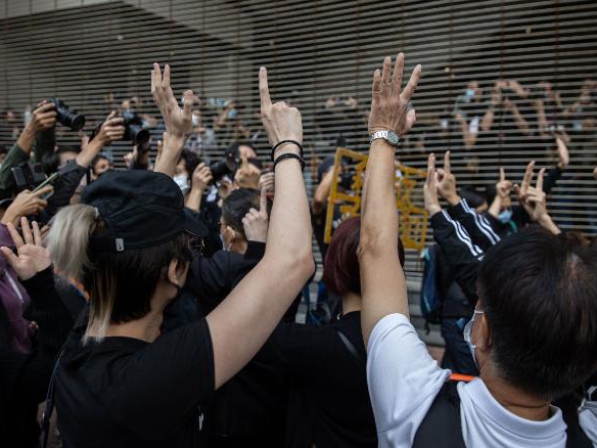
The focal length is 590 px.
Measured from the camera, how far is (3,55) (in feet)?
31.7

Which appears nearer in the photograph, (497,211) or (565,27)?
(497,211)

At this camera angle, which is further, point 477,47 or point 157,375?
point 477,47

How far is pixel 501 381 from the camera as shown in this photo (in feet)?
3.83

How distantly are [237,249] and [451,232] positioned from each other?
44.3 inches

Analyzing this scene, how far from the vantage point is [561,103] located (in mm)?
6046

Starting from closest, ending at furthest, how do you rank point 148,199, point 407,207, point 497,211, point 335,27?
point 148,199
point 497,211
point 407,207
point 335,27

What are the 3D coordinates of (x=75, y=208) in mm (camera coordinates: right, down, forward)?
(-551, -39, 1452)

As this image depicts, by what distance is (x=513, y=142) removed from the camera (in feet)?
20.8

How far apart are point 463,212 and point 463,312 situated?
3.71ft

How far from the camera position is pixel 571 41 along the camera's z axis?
230 inches

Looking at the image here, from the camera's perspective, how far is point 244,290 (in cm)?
129

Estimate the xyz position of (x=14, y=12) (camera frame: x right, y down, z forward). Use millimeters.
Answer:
(-4638, -3451, 9627)

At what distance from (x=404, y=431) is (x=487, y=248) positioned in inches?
78.7

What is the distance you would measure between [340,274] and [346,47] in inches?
216

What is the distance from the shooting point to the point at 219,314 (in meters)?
1.29

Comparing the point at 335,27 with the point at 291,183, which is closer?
the point at 291,183

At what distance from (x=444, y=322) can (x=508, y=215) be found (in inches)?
48.8

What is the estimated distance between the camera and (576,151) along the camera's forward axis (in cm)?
576

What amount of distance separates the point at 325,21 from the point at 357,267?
5.68 meters

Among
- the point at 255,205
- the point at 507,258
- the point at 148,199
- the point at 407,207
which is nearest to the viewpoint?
the point at 507,258

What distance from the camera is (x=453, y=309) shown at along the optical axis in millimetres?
4036

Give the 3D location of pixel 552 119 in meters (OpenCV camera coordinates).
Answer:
(2.56, -1.06, 5.88)
